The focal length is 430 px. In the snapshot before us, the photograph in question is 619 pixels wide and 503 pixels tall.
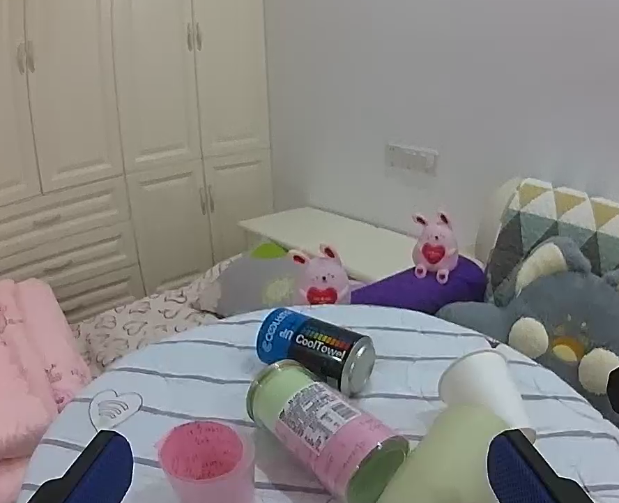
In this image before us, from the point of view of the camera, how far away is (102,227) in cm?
180.1

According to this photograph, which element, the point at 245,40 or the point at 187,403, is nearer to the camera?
the point at 187,403

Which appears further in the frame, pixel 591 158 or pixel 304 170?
pixel 304 170

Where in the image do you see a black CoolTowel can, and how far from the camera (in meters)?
(317, 350), 0.401 meters

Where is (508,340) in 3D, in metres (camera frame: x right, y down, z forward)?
(0.431, 0.182, 0.845)

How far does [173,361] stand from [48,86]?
163.8 centimetres

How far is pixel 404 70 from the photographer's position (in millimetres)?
1442

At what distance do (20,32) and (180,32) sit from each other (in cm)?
75.3

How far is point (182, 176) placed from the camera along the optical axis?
199.6cm

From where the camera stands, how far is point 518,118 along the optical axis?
1.145 metres

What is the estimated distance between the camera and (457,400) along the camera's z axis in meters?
0.334

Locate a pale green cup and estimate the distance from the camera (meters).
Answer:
(439, 483), 0.226 meters

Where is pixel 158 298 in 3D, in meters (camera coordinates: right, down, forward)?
(-0.576, 0.171, 1.568)

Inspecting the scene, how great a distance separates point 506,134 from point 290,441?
1198mm

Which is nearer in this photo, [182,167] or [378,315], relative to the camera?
[378,315]

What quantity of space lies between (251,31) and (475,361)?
2.106m

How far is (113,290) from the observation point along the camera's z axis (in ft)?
6.189

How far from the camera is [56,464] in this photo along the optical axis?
30.6cm

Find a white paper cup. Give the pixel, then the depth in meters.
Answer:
(484,388), 0.319 meters

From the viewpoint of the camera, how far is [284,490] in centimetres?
29.9

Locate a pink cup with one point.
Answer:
(209, 476)
